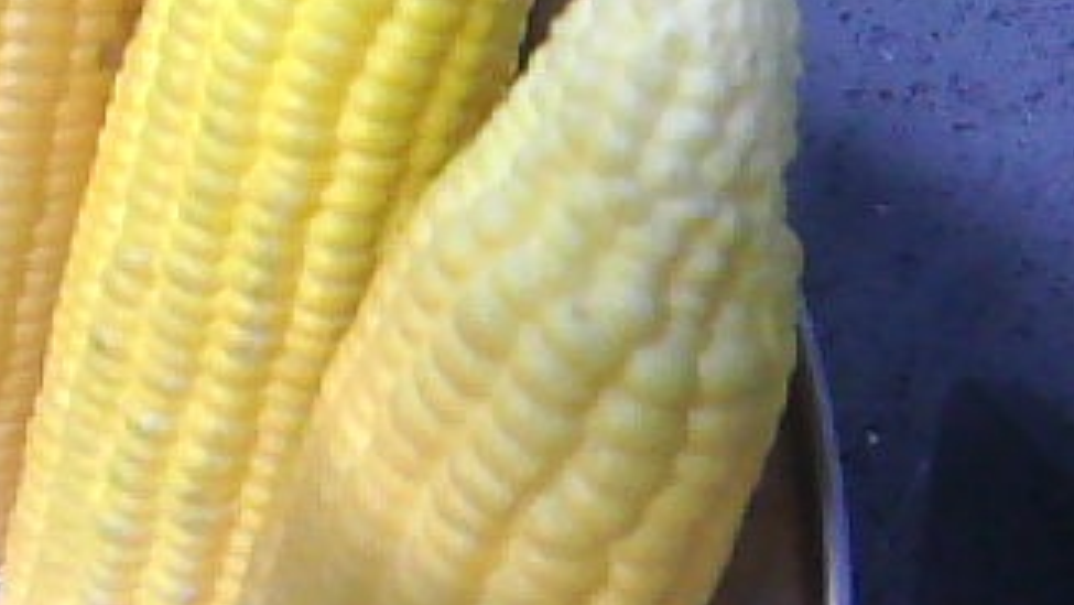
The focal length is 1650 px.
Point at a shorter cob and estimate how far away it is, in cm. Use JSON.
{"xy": [507, 517], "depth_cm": 15.8}
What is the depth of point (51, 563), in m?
0.214
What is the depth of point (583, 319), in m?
0.150
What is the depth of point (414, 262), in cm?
16.5
